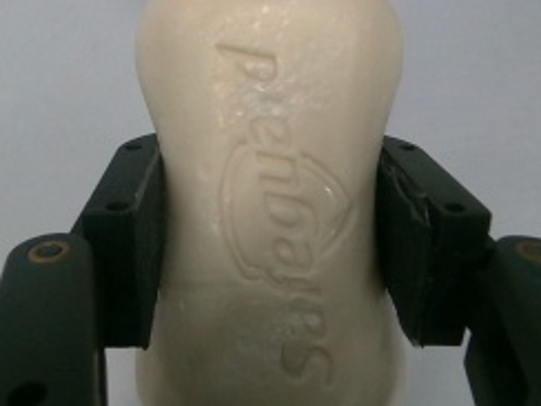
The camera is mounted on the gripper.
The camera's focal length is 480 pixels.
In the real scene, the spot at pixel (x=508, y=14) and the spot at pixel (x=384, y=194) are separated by 130 mm, point to point.
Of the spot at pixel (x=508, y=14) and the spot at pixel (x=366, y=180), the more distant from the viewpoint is the spot at pixel (x=508, y=14).
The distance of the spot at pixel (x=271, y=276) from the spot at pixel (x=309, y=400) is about 23 mm.
